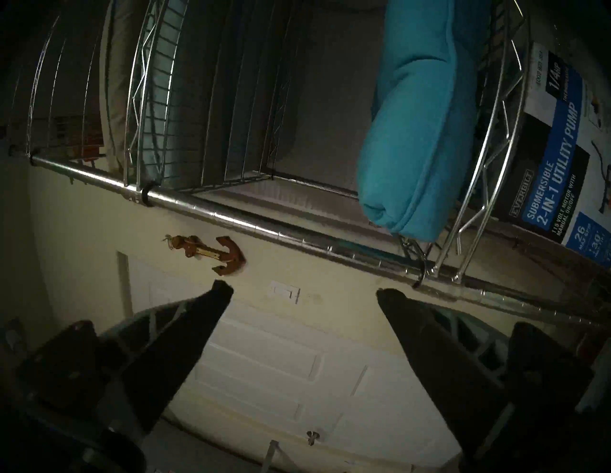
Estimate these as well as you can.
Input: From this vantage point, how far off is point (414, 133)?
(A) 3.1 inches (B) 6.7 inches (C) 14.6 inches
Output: (B) 6.7 inches
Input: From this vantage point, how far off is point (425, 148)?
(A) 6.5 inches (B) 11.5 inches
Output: (A) 6.5 inches
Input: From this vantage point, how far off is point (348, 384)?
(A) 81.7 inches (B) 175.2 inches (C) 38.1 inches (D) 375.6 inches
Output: (C) 38.1 inches
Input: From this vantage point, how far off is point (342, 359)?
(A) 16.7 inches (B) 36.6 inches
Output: (B) 36.6 inches
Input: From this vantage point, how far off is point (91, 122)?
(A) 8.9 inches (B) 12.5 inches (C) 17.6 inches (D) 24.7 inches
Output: (D) 24.7 inches
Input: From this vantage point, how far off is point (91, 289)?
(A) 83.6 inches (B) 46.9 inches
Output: (B) 46.9 inches
